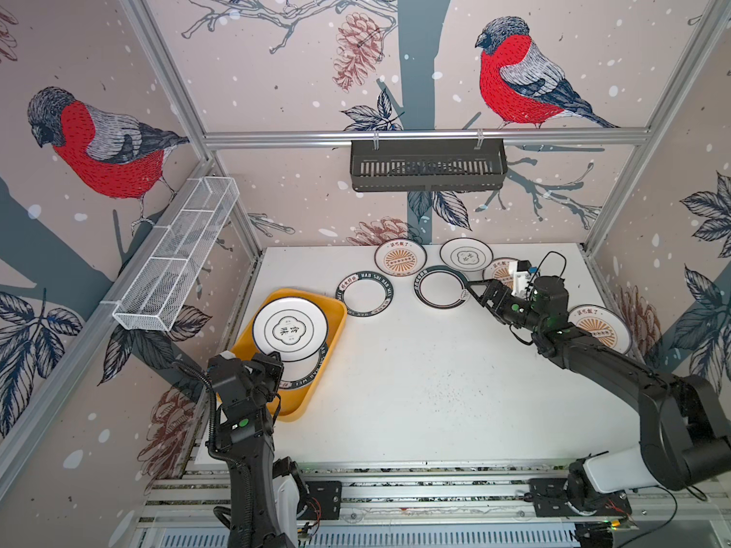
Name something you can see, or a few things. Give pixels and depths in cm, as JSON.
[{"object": "white black motif plate back", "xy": [461, 254], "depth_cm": 119.9}, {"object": "black hanging wire basket", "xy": [376, 165], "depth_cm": 95.2}, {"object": "green rim plate", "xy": [364, 293], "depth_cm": 110.2}, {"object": "white mesh wire shelf", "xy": [156, 293], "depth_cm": 71.7}, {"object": "aluminium frame crossbar", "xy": [363, 137], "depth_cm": 94.2}, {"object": "aluminium rail bed", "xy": [176, 492], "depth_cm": 77.0}]
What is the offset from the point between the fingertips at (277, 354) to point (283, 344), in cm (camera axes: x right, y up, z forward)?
0.8, 1.8, 2.1
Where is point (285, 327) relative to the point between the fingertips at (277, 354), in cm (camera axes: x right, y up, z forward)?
0.5, 5.7, 4.2
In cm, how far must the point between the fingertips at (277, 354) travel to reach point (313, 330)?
10.2
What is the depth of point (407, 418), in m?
0.864
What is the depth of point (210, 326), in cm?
100.8
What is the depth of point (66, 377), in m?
0.546
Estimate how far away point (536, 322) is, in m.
0.692
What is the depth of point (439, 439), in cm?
83.5
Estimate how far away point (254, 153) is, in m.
0.997
